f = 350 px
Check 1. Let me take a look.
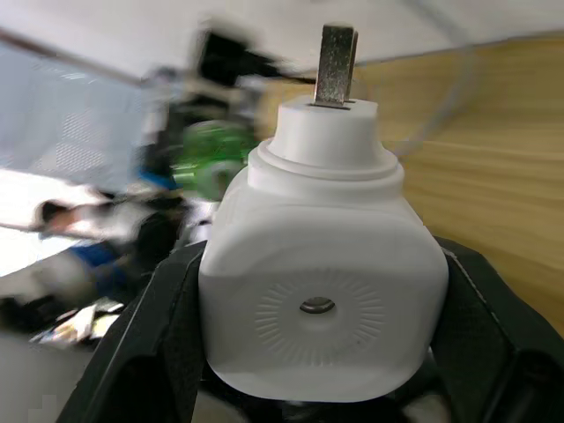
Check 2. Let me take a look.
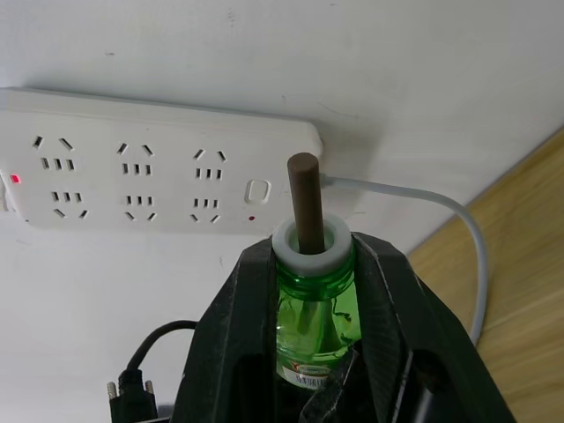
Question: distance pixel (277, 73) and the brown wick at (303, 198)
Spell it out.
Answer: Thirteen centimetres.

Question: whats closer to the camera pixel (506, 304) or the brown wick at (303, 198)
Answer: The brown wick at (303, 198).

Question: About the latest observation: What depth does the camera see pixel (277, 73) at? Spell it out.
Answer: Nineteen centimetres.

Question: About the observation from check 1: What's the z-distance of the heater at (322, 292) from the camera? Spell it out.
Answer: Eight centimetres.

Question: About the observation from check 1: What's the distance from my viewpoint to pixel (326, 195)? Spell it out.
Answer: Seven centimetres.

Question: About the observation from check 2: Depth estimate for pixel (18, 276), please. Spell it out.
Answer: Twenty-nine centimetres.

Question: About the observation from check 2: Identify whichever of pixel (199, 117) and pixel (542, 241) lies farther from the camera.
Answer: Pixel (542, 241).

